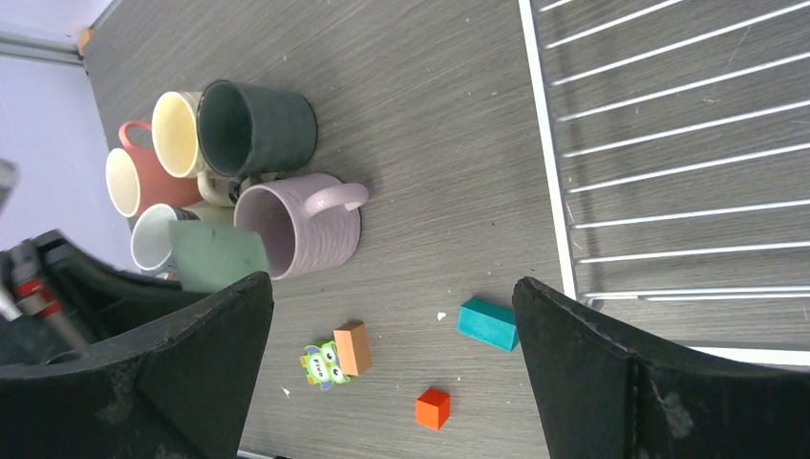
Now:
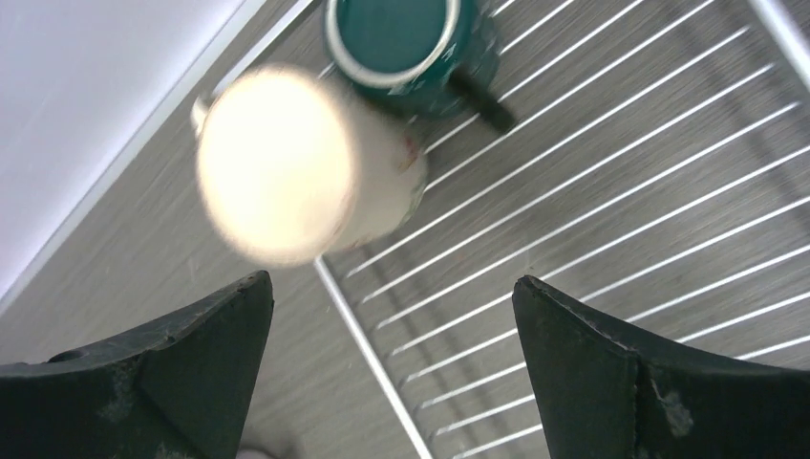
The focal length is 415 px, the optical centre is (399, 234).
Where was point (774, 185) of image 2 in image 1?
out of view
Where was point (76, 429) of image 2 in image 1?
on the gripper
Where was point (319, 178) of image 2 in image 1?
out of view
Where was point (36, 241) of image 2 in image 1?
out of view
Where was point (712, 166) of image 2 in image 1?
out of view
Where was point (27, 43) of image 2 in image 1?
out of view
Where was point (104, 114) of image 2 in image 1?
out of view
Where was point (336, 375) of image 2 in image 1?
[450, 103]
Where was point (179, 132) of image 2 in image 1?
out of view
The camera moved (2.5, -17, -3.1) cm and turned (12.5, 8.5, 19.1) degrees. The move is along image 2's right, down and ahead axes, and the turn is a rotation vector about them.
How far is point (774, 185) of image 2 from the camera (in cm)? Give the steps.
In image 1: out of view, so can't triangulate
Depth by eye: about 25.7 cm
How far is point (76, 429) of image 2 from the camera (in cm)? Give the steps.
In image 1: it moves with the camera, so can't triangulate
Depth by eye: about 5.9 cm
